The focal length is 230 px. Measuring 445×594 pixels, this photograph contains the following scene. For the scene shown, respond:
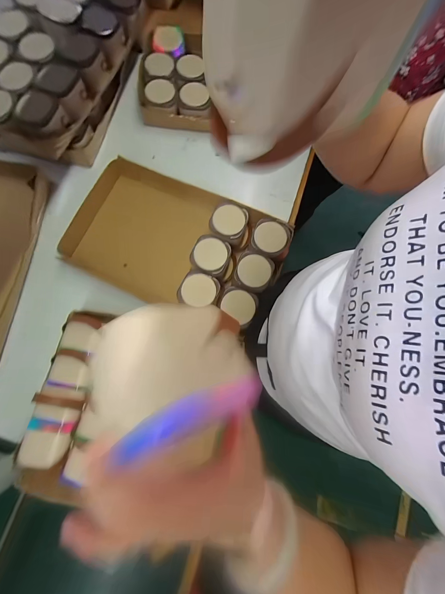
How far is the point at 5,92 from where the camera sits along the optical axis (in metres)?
0.515

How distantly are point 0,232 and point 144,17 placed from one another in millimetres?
676

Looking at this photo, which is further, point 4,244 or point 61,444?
point 4,244

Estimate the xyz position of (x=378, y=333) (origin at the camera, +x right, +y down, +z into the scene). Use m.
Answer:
(0.124, 0.029, 0.185)

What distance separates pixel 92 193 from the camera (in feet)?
1.879

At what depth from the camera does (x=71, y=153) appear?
0.601 metres

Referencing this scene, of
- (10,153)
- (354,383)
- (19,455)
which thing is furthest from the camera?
(10,153)

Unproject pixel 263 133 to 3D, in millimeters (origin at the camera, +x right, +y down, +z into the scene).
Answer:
(23, -90, 128)

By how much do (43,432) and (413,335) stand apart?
0.586 meters

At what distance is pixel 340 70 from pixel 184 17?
102.5 cm

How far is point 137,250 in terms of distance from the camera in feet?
1.928

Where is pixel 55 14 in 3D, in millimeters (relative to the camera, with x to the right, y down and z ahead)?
(-404, -682, 562)

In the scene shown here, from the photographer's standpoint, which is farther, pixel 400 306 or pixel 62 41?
pixel 62 41

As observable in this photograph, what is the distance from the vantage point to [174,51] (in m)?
0.637

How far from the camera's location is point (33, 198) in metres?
0.561

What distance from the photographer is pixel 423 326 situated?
6.55 inches

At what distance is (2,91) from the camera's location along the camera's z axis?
0.513 meters

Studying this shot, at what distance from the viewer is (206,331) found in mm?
144

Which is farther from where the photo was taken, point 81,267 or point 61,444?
point 81,267

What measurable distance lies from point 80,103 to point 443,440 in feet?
2.814

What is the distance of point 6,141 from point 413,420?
88.1 cm

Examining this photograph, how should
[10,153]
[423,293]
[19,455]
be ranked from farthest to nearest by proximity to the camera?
[10,153] → [19,455] → [423,293]

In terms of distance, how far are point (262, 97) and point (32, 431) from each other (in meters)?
0.595
